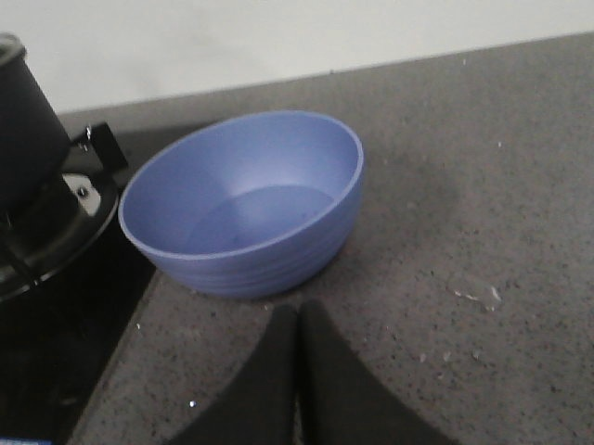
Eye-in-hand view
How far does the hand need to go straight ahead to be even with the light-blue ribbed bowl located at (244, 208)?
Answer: 0.217 m
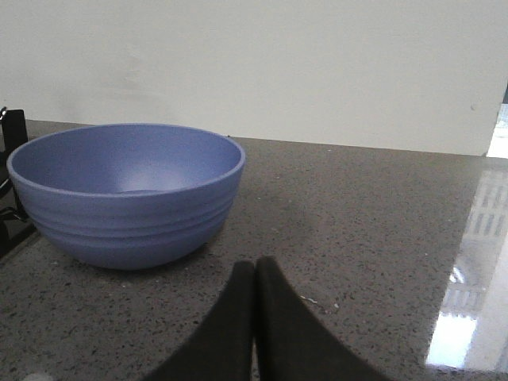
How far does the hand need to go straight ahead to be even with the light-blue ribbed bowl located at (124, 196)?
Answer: 0.084 m
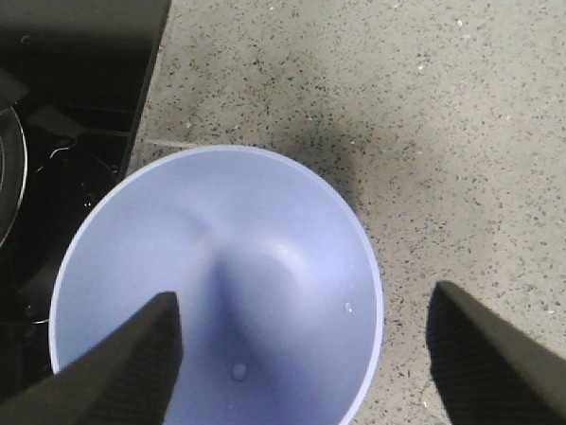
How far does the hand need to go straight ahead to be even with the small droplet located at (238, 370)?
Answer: 0.101 m
